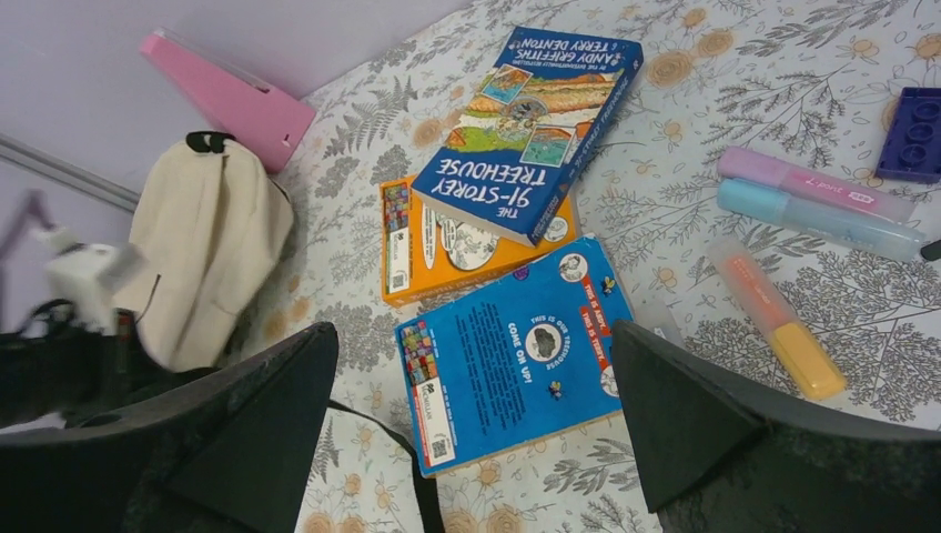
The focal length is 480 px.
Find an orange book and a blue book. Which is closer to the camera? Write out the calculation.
Orange book: at (427, 239), depth ≈ 46.2 cm
Blue book: at (516, 355), depth ≈ 37.3 cm
Comparison: 37.3 < 46.2
Closer: blue book
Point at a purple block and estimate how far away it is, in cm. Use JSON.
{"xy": [916, 133], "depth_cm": 30.8}
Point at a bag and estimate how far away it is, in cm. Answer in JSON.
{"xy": [205, 261], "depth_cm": 58.0}
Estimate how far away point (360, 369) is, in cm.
47.6
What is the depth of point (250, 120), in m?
0.628
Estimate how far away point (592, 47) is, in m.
0.423
